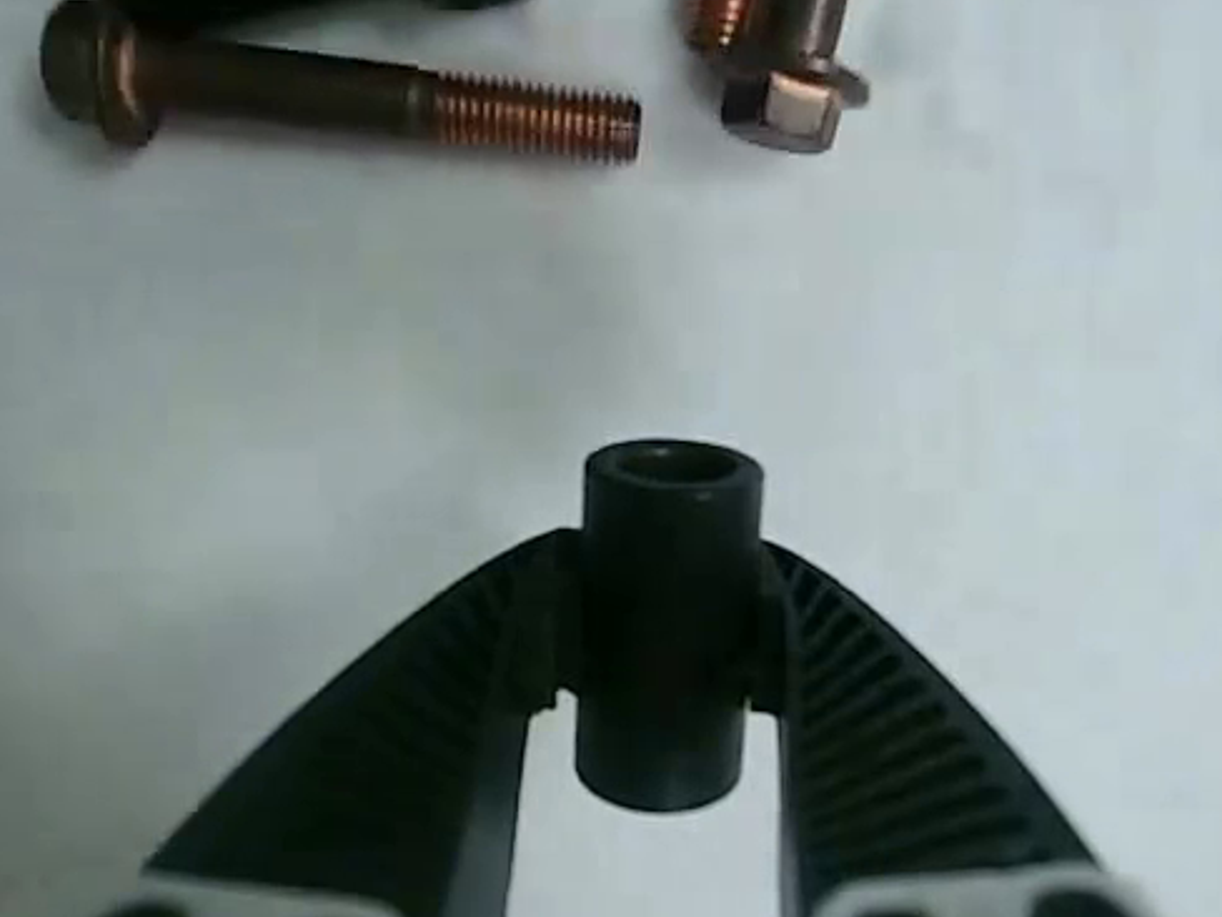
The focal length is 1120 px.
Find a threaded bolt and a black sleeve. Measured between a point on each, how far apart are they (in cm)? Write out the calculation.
Threaded bolt: pixel (339, 86), depth: about 14.5 cm
Black sleeve: pixel (669, 627), depth: about 12.2 cm
Gap across the image: about 7.8 cm
Depth gap = 14.5 - 12.2 = 2.3 cm
Distance = sqrt(gap across the image^2 + depth gap^2) = sqrt(7.8^2 + 2.3^2) = 8.1 cm
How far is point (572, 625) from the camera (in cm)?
12.7
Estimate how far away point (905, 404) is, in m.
0.160
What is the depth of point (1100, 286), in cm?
15.8
